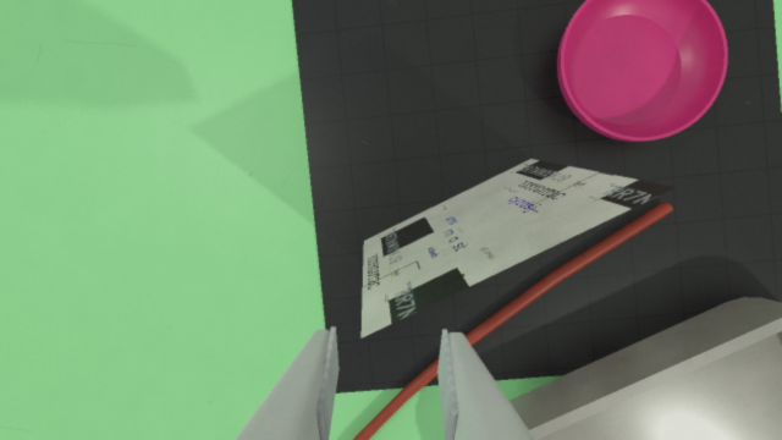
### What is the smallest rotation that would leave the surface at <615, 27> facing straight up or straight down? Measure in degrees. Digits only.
0

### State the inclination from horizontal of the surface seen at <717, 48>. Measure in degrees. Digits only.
82

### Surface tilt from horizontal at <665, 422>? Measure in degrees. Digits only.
0

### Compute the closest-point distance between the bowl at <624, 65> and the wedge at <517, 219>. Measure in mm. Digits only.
30

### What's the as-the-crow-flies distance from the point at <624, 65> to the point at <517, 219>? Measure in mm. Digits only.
140

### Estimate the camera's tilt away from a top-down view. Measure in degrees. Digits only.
3

